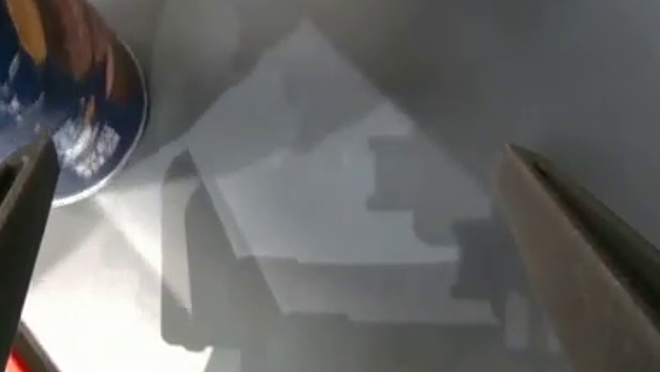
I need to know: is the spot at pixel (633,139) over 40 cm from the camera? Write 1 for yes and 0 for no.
0

